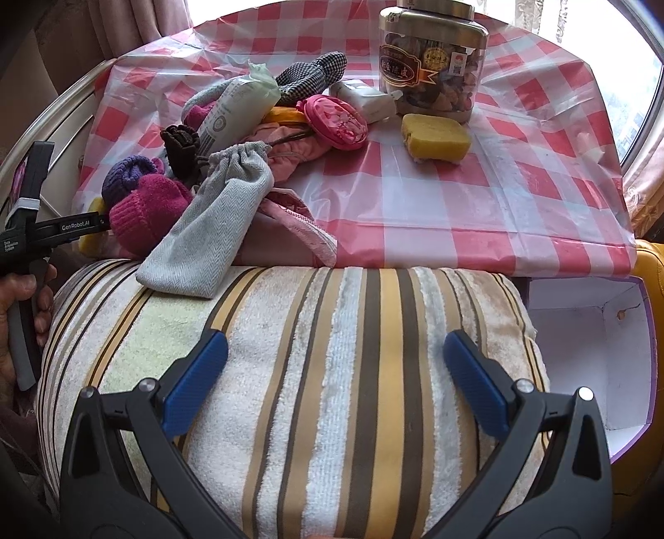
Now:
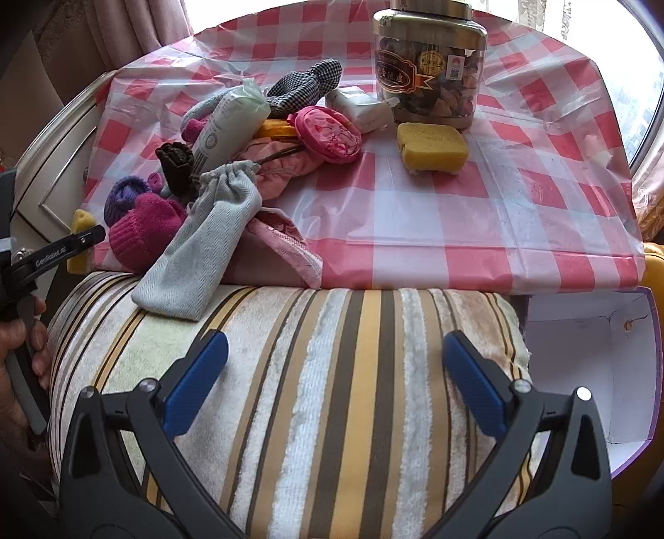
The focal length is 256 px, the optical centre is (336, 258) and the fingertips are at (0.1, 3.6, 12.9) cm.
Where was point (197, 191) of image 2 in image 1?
[203, 172]
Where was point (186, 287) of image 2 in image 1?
[198, 264]
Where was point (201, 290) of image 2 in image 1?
[216, 266]
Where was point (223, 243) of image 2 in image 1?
[238, 219]
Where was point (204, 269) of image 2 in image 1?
[219, 245]
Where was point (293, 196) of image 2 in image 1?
[301, 180]
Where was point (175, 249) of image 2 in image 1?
[183, 228]
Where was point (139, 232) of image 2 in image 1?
[143, 212]
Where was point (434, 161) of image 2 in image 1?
[438, 150]
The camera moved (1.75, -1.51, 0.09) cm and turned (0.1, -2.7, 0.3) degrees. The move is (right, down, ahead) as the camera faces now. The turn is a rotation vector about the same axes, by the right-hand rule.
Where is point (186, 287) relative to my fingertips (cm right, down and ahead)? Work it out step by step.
In image 1: (198, 264)
Lens distortion: too large to triangulate
Estimated depth ~ 14.0 cm
Right of the camera ~ -9.4 cm
Down from the camera ~ 1.8 cm
Offset = (right, down, depth) - fingertips = (-9.4, 1.8, 14.0) - (0.1, 3.6, 12.9) = (-9.5, -1.8, 1.1) cm
If I closed now, would that point be between the fingertips? no
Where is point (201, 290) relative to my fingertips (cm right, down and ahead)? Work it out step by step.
In image 1: (216, 266)
Lens distortion: too large to triangulate
Estimated depth ~ 13.8 cm
Right of the camera ~ -8.1 cm
Down from the camera ~ 2.0 cm
Offset = (right, down, depth) - fingertips = (-8.1, 2.0, 13.8) - (0.1, 3.6, 12.9) = (-8.2, -1.6, 0.9) cm
If I closed now, would that point be between the fingertips? no
